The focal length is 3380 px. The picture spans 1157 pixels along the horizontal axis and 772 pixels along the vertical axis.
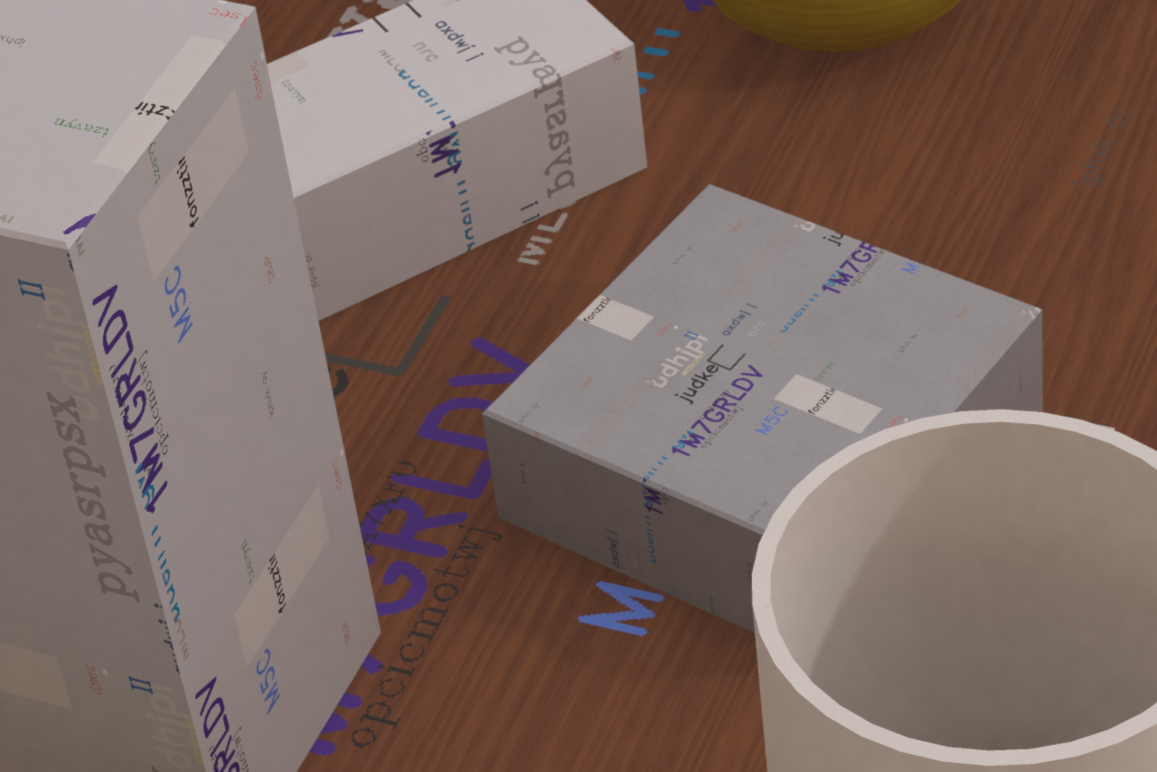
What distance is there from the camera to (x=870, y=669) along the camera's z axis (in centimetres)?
60.6

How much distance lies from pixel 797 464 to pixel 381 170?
0.426 feet

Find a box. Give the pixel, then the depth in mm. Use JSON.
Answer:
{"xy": [738, 390], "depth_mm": 676}

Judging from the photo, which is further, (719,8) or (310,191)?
(719,8)

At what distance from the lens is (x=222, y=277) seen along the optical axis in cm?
58.2

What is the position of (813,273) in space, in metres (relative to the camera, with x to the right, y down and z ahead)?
(0.049, -0.023, 0.699)

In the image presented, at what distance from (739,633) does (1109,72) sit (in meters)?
0.193

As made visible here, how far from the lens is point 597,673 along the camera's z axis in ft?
2.186

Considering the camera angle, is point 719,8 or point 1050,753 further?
point 719,8

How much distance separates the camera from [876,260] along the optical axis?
700 mm

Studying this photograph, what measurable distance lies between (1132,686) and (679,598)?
0.109 metres

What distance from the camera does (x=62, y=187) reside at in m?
0.541

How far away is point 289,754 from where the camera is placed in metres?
0.649

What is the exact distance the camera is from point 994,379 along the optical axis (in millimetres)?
678

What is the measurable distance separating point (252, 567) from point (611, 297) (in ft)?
0.387

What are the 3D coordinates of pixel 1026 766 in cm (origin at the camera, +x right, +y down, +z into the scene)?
(6.9, 5.8, 51.8)

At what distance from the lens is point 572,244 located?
0.762m

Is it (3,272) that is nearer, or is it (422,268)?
(3,272)
